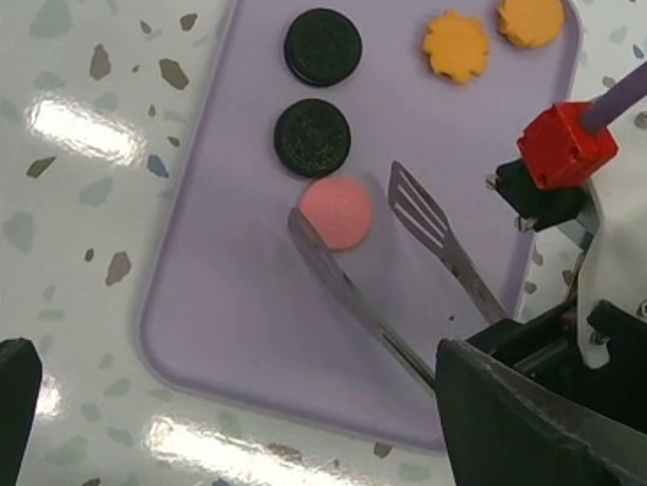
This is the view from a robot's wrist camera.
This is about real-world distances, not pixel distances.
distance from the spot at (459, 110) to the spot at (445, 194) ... 55 mm.
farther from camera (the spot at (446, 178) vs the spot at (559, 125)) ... The spot at (446, 178).
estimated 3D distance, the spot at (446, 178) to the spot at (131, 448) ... 247 mm.
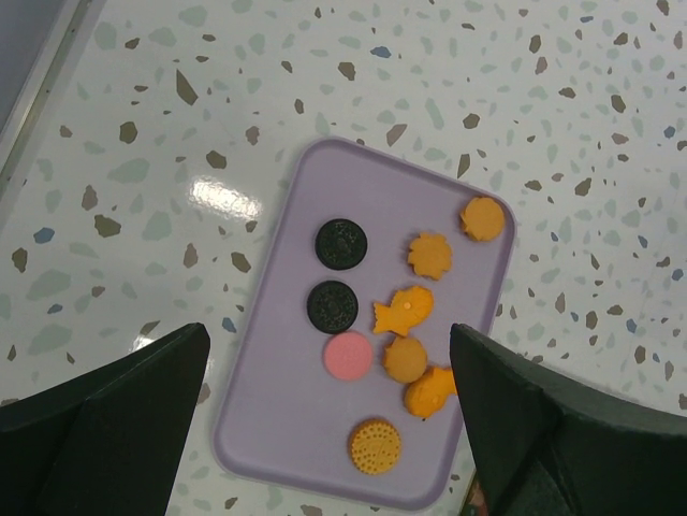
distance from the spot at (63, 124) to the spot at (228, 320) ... 212 mm.
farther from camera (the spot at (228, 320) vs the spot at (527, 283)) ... The spot at (527, 283).
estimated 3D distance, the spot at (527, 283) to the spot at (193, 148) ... 341 mm.
